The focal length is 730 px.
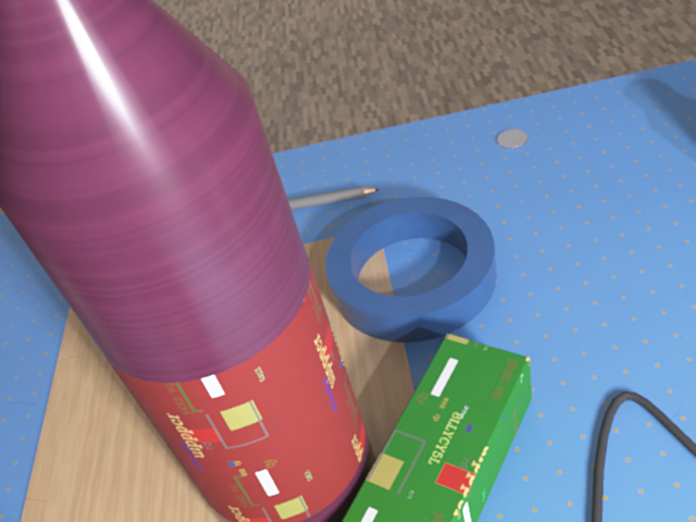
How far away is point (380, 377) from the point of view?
43.6 centimetres

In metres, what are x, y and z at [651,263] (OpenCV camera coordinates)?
(0.189, 0.002, 0.457)

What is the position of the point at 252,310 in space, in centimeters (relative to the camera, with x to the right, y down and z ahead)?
(-3.3, 1.7, 25.1)

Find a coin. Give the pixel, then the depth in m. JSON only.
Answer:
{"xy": [512, 139], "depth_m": 0.570}

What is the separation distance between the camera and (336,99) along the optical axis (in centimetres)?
180.0

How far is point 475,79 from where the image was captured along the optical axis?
1736mm

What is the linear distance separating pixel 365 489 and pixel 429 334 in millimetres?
126

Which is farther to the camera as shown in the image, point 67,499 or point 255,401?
point 67,499

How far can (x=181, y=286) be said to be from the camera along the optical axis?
22.9 centimetres

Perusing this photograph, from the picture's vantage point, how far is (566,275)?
465 millimetres

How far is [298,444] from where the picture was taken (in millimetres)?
304

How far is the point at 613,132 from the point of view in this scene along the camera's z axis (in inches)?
21.85

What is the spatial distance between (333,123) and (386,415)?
137.6 centimetres

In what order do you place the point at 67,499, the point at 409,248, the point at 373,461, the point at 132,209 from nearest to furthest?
the point at 132,209 < the point at 373,461 < the point at 67,499 < the point at 409,248

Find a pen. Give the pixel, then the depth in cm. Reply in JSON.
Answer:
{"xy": [331, 197], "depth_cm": 55.7}

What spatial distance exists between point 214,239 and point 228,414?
0.08 m

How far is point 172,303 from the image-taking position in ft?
0.76

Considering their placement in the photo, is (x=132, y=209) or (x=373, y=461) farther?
(x=373, y=461)

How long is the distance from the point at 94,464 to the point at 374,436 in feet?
0.55
